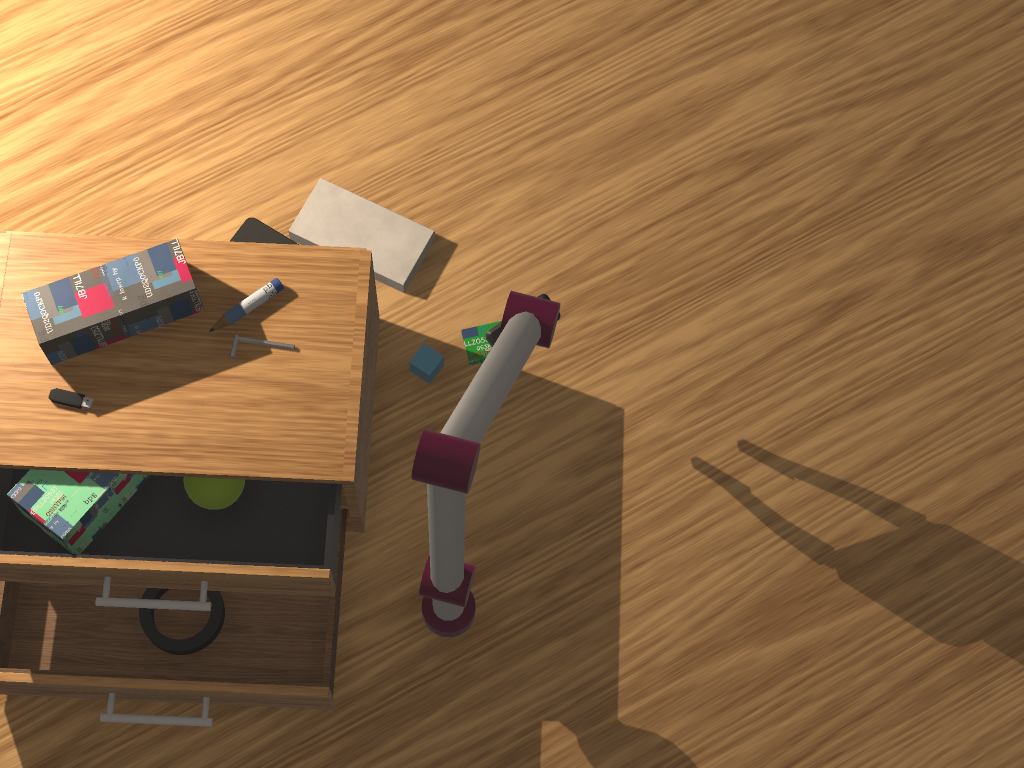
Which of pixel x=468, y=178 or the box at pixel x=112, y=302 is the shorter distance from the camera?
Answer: The box at pixel x=112, y=302
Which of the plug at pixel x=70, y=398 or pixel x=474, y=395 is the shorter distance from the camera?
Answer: Pixel x=474, y=395
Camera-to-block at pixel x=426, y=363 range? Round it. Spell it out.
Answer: Two hundred forty-one centimetres
